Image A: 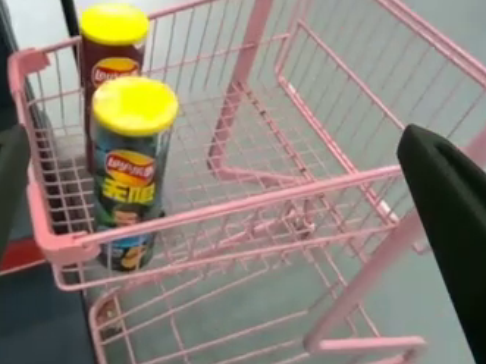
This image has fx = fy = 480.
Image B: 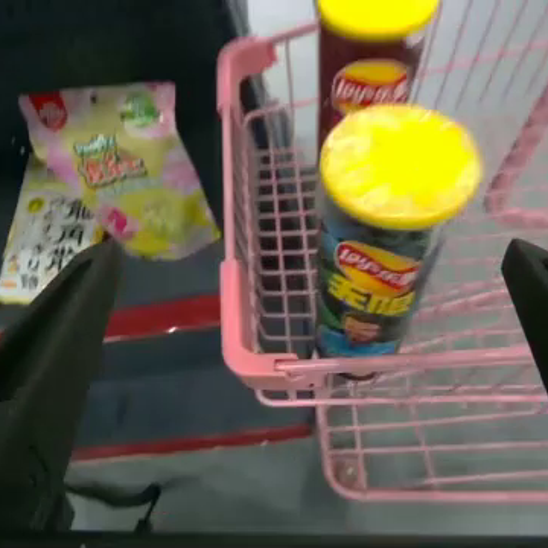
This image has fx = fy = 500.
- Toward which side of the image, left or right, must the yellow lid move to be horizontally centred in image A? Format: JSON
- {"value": "right"}
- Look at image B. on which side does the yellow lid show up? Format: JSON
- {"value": "right"}
